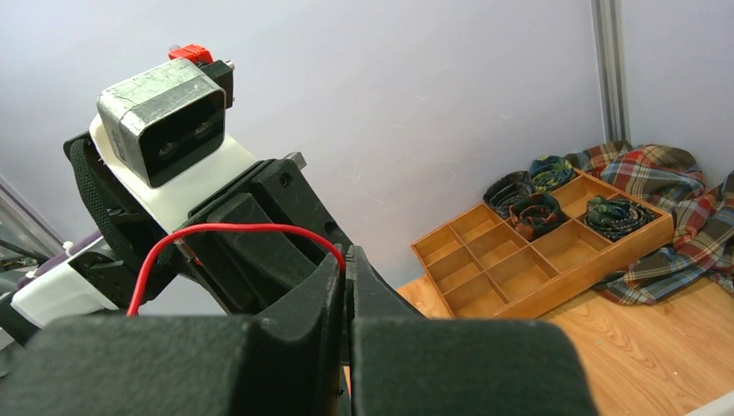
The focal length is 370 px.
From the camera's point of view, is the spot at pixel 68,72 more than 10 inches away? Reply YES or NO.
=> YES.
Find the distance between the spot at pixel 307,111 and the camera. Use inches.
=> 24.7 inches.
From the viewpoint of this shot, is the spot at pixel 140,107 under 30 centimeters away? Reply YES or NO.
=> YES.
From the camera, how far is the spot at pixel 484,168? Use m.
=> 0.743 meters.
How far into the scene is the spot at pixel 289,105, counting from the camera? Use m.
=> 0.616 meters.
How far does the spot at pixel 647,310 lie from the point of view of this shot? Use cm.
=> 51.0 centimeters.
